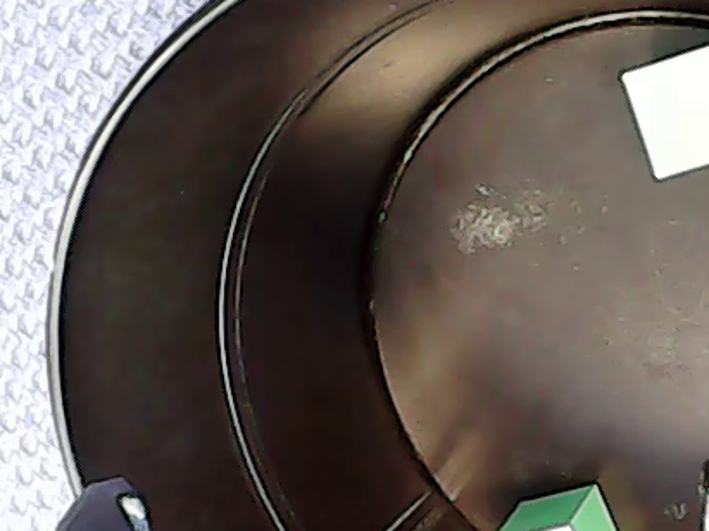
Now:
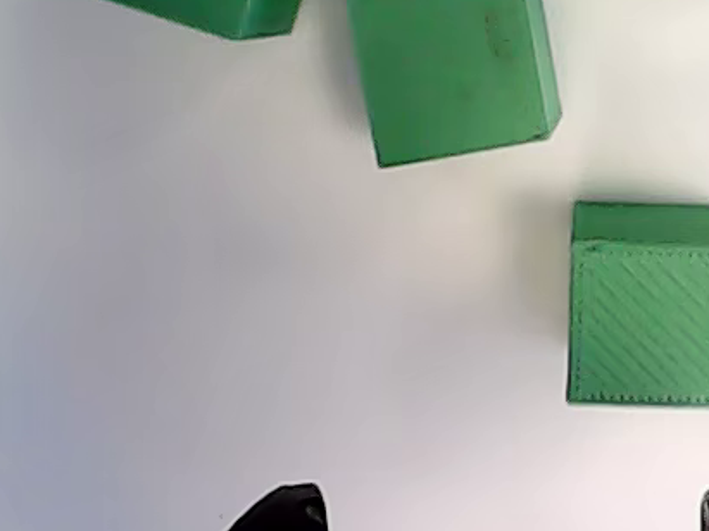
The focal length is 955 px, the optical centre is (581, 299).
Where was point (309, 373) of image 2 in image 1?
out of view
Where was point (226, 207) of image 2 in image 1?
out of view
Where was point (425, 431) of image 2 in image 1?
out of view
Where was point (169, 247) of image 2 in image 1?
out of view
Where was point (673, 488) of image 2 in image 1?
out of view
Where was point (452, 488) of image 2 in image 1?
out of view
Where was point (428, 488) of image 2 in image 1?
out of view
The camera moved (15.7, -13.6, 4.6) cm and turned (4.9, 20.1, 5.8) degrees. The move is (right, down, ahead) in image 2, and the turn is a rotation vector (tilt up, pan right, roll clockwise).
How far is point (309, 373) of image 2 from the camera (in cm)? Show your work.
Same point in image 1: out of view, so can't triangulate
Depth ≈ 14.5 cm
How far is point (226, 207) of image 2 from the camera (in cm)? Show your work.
Same point in image 1: out of view, so can't triangulate
Depth ≈ 13.8 cm
